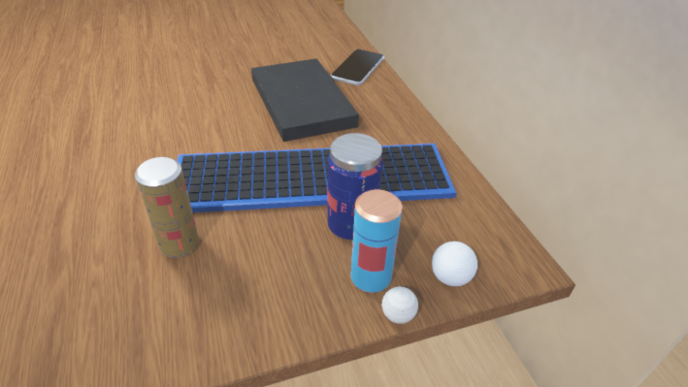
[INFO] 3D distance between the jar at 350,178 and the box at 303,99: 0.36 meters
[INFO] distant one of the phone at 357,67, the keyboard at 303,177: the phone
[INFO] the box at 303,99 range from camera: 0.91 meters
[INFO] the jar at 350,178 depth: 0.60 meters
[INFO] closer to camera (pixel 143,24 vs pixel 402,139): pixel 402,139
